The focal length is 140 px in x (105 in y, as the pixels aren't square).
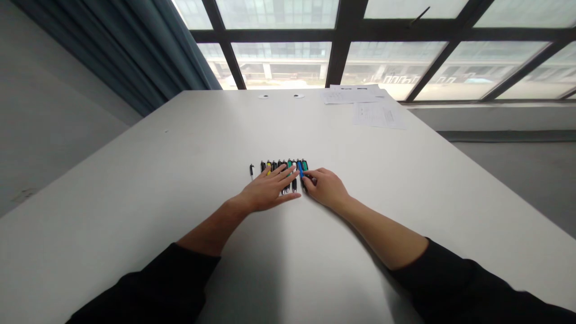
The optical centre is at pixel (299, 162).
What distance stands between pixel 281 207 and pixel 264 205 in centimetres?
4.4

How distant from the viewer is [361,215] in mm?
268

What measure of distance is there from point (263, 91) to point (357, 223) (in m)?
0.967

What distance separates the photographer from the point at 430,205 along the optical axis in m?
0.342

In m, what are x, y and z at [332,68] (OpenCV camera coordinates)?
(0.265, -0.993, 1.122)

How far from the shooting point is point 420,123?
0.587 meters

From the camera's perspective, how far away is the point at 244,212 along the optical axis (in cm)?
28.4

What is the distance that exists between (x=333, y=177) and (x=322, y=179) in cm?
2.6

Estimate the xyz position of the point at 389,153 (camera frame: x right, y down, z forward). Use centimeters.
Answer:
(29.9, -3.6, 46.6)

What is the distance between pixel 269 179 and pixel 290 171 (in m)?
0.065

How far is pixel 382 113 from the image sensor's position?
2.171 feet

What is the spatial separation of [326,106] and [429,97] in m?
1.639

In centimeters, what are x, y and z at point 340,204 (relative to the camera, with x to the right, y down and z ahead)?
(8.4, 11.5, 28.6)

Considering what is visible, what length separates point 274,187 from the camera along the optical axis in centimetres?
33.5

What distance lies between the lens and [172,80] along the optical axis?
100.5 cm

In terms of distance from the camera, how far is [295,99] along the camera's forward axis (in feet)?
2.584

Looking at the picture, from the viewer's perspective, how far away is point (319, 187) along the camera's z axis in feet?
1.015
